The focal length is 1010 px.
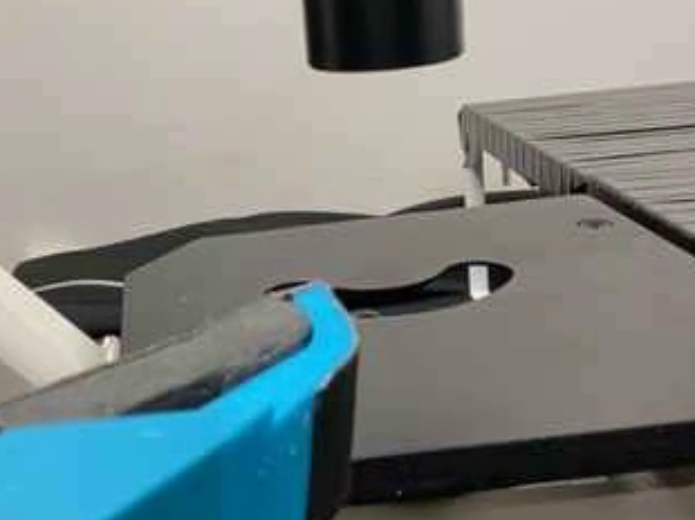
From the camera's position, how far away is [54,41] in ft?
3.428

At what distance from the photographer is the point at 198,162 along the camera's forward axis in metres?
1.106

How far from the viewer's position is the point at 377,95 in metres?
1.102

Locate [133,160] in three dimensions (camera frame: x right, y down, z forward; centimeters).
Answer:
(-23.6, -11.0, 109.7)

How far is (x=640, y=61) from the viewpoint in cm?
112.2

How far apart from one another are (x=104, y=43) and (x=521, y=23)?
445mm

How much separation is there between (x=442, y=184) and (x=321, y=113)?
0.157 metres

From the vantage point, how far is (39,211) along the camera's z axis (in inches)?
43.45

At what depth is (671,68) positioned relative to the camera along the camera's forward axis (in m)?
1.128

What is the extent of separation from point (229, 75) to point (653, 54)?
0.449 meters

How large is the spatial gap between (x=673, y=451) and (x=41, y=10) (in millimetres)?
913

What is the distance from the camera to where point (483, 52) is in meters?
1.100

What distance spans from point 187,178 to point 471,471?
0.871m

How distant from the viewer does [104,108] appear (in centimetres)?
107.4

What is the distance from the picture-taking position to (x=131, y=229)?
112.2 centimetres

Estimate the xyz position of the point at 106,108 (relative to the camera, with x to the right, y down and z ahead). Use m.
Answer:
(-0.262, -0.165, 1.074)

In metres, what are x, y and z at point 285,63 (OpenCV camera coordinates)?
(-0.065, -0.212, 1.083)
